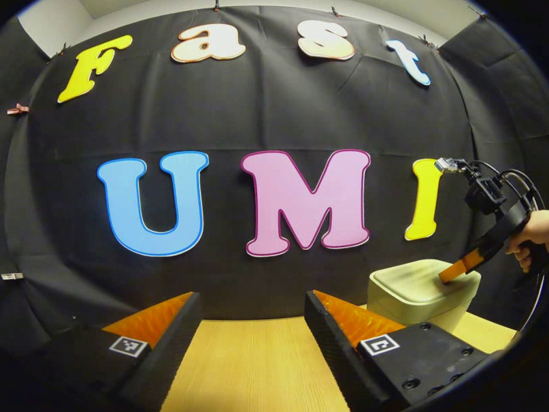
Question: From the camera's point of view, is the point at (156, 346) or the point at (105, 265) farther away? Tell me briefly.
Answer: The farther one is the point at (105, 265).

Question: In three-dimensional space, how far apart are the point at (419, 121) and the point at (152, 242)? Tell me briefly.
Answer: They're about 93.5 cm apart.

Question: What's the camera's distance to the point at (139, 220)? Tell me briefly.
Answer: Somewhere near 49.7 cm.

Question: I'd like the distance from the camera to the point at (419, 121). Tell me briefly.
Answer: Looks like 57.0 cm.

Question: Could you estimate how far the point at (152, 242) is from the camera? Tell me briefly.
Answer: The point at (152, 242) sits about 50.7 cm away.

Question: Kindly provide the distance between the point at (215, 259) and the point at (139, 220). Tell me briefly.
Answer: The distance is about 23.8 cm.

